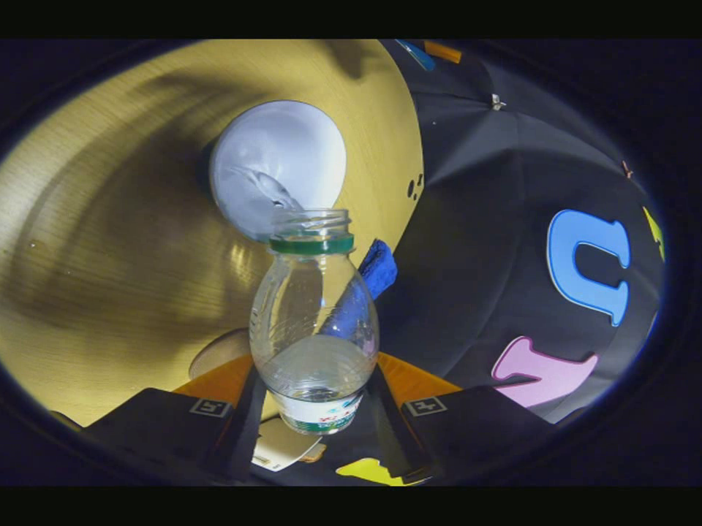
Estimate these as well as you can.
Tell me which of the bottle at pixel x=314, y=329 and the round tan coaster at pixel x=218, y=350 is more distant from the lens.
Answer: round tan coaster
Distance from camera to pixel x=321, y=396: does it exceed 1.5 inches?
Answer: Yes
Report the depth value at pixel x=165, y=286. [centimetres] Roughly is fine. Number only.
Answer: 10
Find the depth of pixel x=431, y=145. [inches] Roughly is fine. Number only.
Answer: 19
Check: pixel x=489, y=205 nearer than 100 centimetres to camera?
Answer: Yes
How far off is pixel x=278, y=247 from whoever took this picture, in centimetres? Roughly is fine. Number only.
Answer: 9
